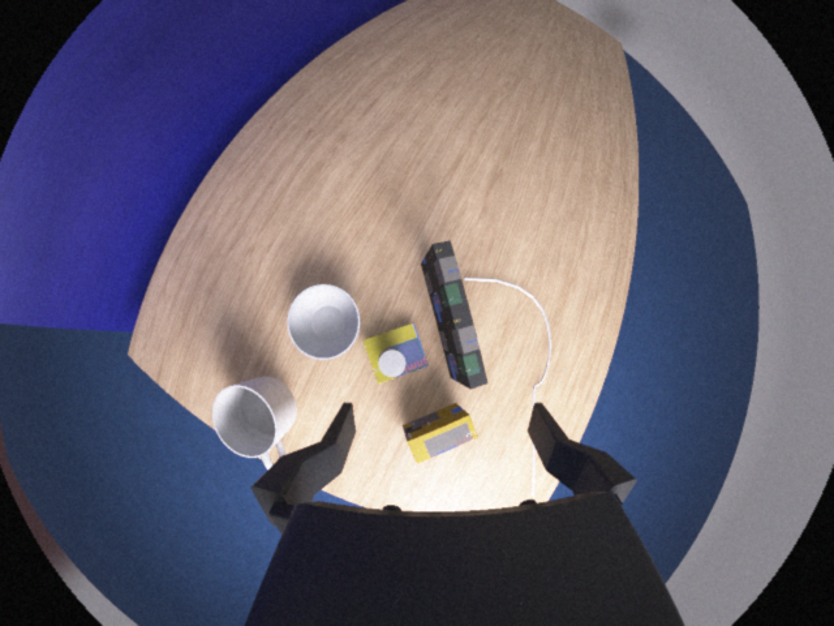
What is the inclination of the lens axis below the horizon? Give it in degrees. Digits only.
81
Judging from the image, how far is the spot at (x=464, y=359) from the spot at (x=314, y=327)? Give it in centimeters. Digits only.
18
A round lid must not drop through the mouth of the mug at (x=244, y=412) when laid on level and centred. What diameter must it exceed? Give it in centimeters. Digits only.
8
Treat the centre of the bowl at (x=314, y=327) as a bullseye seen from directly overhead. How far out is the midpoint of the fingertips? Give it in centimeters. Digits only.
11
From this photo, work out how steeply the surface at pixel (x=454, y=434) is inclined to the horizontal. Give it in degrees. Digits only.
0
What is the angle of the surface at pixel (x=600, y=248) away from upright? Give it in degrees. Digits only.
90
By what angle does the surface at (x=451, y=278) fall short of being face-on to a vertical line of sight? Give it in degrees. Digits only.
1
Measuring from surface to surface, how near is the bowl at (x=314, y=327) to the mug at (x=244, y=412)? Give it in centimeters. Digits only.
6
